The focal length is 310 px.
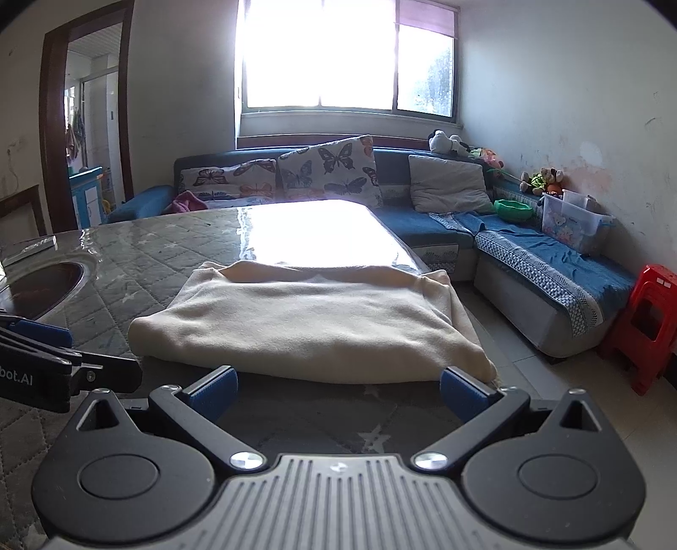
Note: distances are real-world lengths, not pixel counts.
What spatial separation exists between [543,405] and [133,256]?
1.671 feet

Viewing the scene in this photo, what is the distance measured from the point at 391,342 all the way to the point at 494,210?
6.649ft

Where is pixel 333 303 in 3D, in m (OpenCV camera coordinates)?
(-0.004, 0.008, 0.246)

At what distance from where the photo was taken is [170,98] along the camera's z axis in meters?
1.556

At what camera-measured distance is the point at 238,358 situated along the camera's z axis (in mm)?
191

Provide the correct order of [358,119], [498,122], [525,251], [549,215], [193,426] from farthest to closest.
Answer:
[358,119] > [498,122] > [549,215] > [525,251] > [193,426]

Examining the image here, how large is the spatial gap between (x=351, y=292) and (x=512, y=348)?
1.263 m

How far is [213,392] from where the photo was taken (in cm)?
10.0

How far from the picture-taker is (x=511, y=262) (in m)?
1.282

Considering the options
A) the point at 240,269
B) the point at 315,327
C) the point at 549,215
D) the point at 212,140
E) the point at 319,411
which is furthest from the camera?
the point at 212,140

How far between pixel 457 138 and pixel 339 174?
3.492 ft

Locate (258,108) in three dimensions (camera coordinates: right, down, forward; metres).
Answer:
(-0.677, -1.577, 2.301)

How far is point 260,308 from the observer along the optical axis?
0.238 m

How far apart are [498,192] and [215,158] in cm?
197.1

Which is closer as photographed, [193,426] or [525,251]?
[193,426]

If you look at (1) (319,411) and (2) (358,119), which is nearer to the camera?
(1) (319,411)

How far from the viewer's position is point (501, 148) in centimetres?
214.5

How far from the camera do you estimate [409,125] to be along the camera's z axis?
2.544m

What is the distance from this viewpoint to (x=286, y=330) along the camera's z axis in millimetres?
212

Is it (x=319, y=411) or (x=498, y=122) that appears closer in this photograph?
(x=319, y=411)

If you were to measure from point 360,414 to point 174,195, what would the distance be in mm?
1918

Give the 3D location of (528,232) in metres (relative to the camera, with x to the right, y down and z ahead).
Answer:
(1.090, -0.356, 1.554)

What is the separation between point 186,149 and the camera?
5.739 ft
